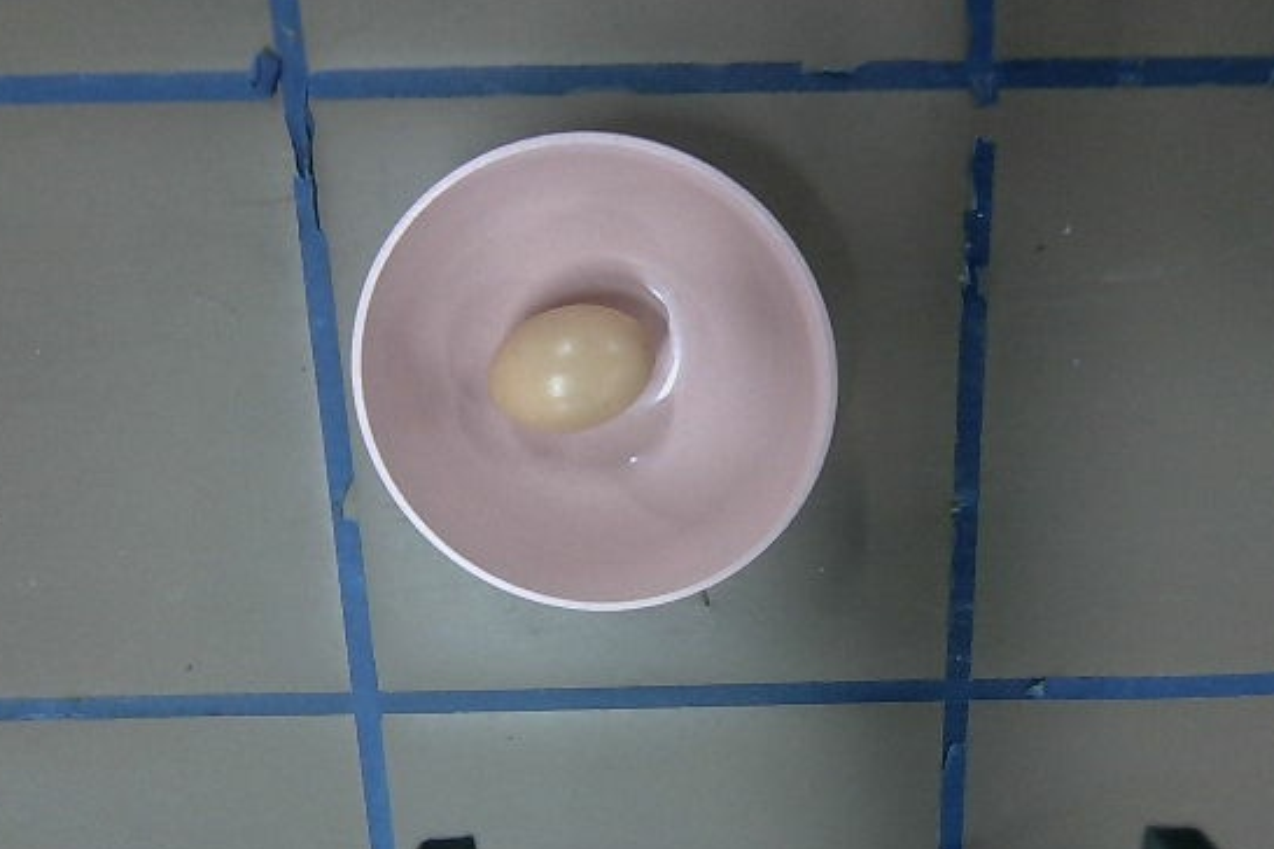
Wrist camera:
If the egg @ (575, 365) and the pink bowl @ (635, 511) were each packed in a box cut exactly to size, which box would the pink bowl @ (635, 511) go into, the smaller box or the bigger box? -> the bigger box
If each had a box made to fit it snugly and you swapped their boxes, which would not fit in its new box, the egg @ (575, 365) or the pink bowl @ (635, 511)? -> the pink bowl
